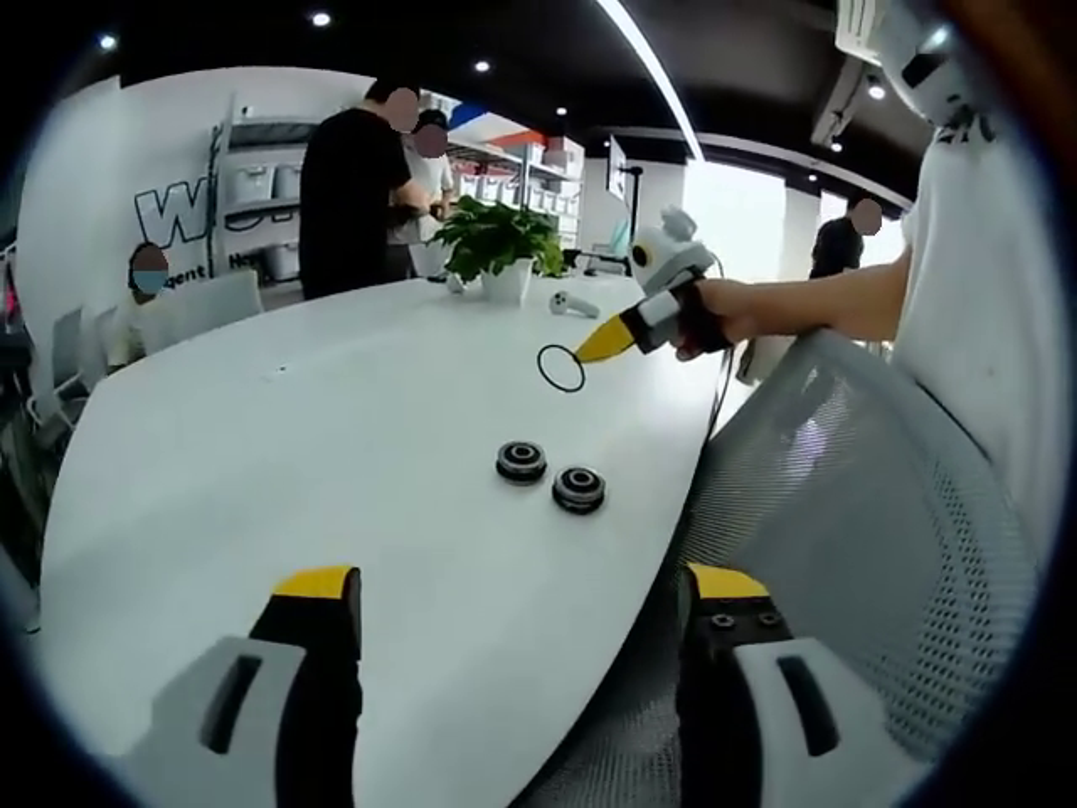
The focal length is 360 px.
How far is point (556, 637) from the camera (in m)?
0.176
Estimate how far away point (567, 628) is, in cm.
18.2
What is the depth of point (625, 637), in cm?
17.7
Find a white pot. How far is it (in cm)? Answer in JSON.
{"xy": [507, 287], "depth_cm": 94.2}
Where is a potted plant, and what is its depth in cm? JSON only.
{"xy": [498, 243], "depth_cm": 85.1}
